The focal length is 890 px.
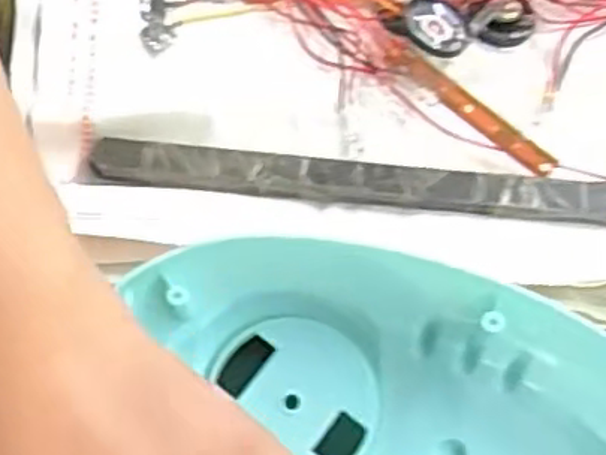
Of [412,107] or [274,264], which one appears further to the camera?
[412,107]

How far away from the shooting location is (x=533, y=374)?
0.269 meters

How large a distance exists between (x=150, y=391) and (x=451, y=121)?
195 mm

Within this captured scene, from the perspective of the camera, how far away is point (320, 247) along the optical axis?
26.4 cm

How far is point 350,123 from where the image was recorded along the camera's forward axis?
35.0cm

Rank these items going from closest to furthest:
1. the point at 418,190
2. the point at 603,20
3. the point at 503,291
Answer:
1. the point at 503,291
2. the point at 418,190
3. the point at 603,20

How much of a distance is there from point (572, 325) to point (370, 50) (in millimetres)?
149

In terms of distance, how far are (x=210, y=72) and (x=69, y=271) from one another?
0.532 feet

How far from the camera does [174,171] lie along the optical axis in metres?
0.335

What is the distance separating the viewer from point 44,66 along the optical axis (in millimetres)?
354

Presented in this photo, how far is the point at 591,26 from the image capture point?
0.363 metres

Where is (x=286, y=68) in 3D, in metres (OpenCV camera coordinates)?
(-0.007, -0.064, 0.358)

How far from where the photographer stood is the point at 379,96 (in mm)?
354

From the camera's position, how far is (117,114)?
1.130 ft

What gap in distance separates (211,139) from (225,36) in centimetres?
4.8

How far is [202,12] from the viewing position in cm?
36.8

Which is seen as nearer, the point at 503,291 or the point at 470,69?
the point at 503,291

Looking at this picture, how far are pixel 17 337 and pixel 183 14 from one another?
0.204 m

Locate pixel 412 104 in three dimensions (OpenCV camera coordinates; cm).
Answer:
(4.3, -4.9, 35.4)

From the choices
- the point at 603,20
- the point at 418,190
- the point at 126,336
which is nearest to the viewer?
the point at 126,336

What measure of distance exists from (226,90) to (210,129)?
0.74 inches

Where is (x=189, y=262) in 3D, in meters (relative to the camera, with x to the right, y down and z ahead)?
(-0.034, 0.011, 0.265)

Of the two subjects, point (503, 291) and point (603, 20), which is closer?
point (503, 291)
